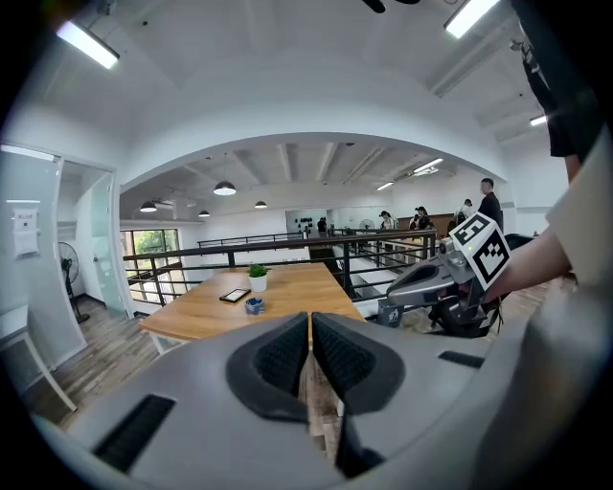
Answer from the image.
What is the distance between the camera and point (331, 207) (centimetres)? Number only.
625.2
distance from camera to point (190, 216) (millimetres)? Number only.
4912
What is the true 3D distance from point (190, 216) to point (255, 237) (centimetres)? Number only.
290.8
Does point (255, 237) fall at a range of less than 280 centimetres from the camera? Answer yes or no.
no
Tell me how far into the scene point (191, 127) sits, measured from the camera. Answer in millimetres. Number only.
1249
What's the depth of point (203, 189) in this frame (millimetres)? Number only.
4906
